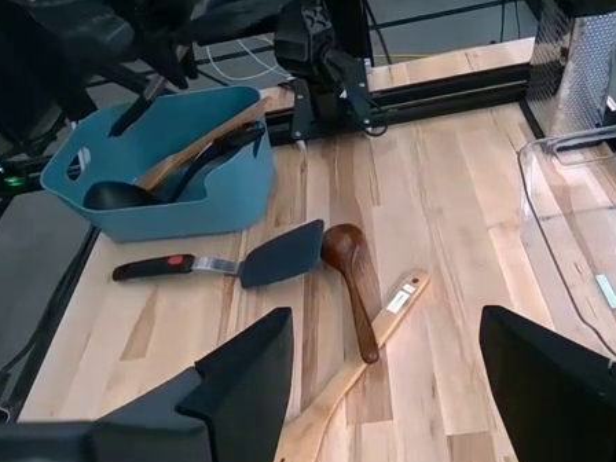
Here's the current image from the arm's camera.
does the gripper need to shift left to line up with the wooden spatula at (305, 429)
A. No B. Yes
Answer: B. Yes
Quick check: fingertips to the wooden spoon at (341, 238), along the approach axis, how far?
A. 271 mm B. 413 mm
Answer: B. 413 mm
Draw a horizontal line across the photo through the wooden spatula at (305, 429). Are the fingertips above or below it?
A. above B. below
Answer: A. above
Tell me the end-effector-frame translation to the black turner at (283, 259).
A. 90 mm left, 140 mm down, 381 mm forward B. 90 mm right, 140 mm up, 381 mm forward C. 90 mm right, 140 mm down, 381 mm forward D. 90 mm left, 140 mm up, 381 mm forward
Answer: A. 90 mm left, 140 mm down, 381 mm forward
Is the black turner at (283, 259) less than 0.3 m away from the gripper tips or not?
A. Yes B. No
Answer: B. No
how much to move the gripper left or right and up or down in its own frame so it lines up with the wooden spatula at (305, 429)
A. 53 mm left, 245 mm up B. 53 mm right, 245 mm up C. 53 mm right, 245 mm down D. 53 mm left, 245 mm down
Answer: D. 53 mm left, 245 mm down
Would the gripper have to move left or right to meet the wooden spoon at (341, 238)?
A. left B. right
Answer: A. left
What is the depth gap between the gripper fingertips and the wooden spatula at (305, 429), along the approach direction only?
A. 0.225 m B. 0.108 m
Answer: A. 0.225 m
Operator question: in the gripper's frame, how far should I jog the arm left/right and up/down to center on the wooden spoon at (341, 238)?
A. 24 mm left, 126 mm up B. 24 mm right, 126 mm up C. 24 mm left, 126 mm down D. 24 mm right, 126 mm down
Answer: C. 24 mm left, 126 mm down
